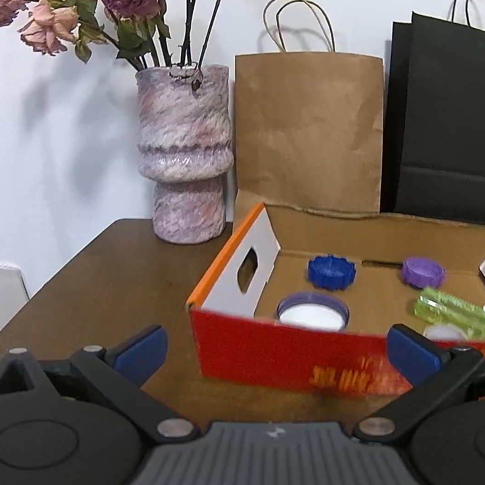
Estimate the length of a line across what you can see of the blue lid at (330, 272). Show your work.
True size ~ 5.4 cm
Opposite edges: (307, 272), (355, 272)
Size in the image = 355 - 307 = 48 px
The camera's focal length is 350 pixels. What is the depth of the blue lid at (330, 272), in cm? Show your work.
Depth = focal length * true size / size in the image = 350 * 5.4 / 48 = 39.4 cm
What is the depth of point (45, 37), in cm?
26.2
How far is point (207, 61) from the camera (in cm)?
47.1
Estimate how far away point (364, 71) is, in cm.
41.3
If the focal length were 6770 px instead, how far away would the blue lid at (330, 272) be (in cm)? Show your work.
Depth = focal length * true size / size in the image = 6770 * 5.4 / 48 = 761.6 cm
